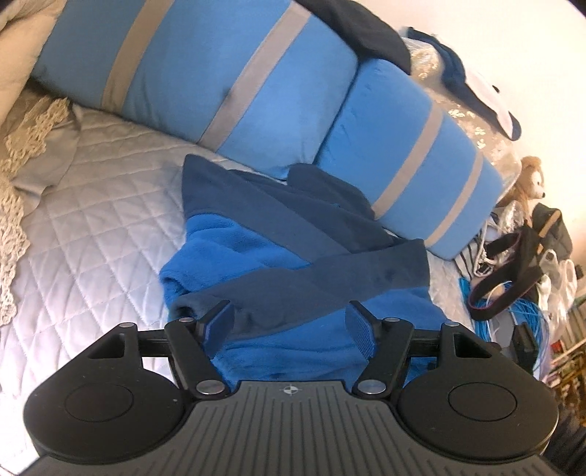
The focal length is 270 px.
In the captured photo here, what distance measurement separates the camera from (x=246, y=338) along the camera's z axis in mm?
229

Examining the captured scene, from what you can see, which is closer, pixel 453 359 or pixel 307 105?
pixel 453 359

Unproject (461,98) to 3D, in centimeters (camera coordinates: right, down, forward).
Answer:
(42.8, -37.0, 50.6)

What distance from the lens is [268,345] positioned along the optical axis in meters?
0.24

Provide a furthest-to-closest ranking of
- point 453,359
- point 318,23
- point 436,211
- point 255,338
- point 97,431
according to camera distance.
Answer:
point 436,211 → point 318,23 → point 255,338 → point 453,359 → point 97,431

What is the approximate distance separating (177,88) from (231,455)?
427 millimetres

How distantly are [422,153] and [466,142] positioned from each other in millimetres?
163

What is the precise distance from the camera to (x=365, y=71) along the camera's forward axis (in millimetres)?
415

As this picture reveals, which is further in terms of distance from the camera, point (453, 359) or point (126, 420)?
point (453, 359)

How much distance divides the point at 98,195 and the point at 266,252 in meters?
0.22

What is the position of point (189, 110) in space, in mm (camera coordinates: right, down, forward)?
(-155, -209, 359)

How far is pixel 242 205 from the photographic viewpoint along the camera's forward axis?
33.1cm

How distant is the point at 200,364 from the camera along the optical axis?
0.07 meters

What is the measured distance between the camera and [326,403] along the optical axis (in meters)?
0.06

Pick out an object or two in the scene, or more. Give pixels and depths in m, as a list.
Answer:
- navy sleeve (330, 282): 0.350 m
- quilted bed (92, 227): 0.242 m

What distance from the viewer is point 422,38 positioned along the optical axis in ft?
1.59

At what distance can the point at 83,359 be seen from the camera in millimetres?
60

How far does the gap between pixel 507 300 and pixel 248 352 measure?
78.7cm
